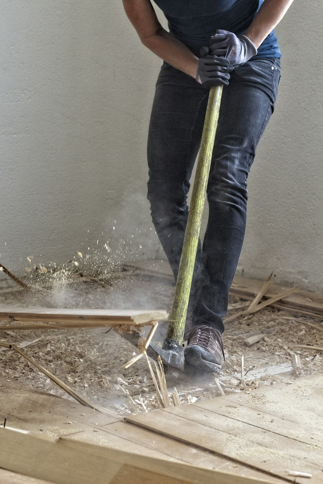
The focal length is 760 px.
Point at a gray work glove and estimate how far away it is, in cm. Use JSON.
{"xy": [232, 47], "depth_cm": 245.3}
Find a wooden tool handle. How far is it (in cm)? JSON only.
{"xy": [195, 217], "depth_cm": 242.9}
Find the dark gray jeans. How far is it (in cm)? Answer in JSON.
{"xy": [223, 172], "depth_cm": 247.7}
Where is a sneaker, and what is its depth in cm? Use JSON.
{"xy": [204, 348], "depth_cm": 238.5}
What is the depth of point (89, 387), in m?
2.32
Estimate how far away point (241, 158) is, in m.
2.52
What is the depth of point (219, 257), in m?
2.49
